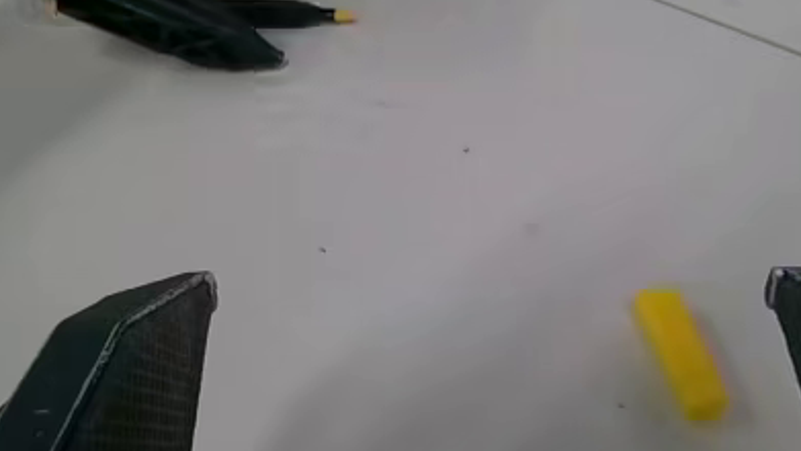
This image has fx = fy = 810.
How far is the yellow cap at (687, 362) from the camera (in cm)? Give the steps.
True size ≈ 3.5 cm
Opposite edges: (649, 289), (716, 418)
Size in the image = √((716 - 649)² + (418 - 289)²) = 145 px
Depth = focal length × true size / size in the image = 810 × 3.5 / 145 = 19.6 cm
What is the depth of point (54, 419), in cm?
6.6
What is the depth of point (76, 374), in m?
0.07
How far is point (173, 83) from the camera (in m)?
0.30
